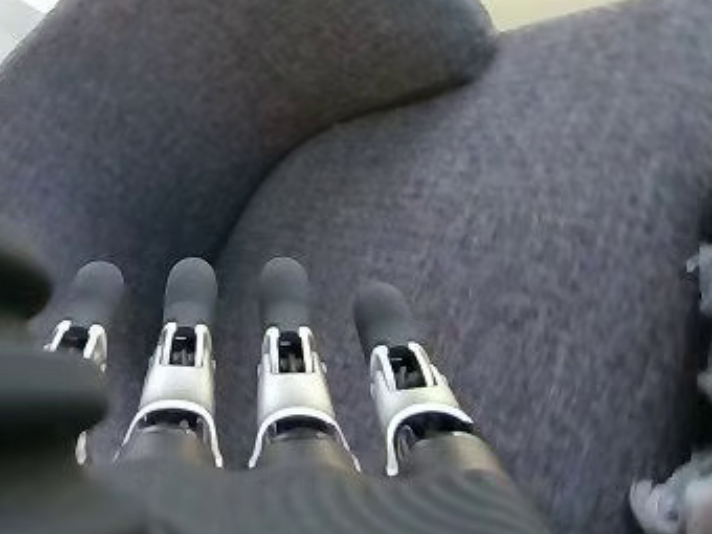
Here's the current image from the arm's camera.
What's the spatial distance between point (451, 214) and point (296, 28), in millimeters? approx. 269 millimeters
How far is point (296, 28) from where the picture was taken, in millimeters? approx. 678 millimeters
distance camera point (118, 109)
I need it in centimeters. approx. 81.1 centimeters
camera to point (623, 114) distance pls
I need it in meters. approx. 0.523 meters
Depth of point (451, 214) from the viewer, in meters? approx. 0.583 meters
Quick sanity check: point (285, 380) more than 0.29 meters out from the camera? no
